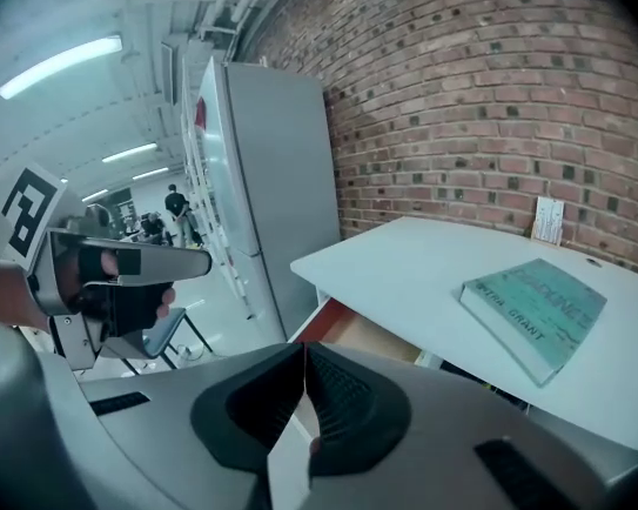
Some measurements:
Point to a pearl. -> can't see any pearl
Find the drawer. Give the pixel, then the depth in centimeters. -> x=365, y=336, 46.3cm
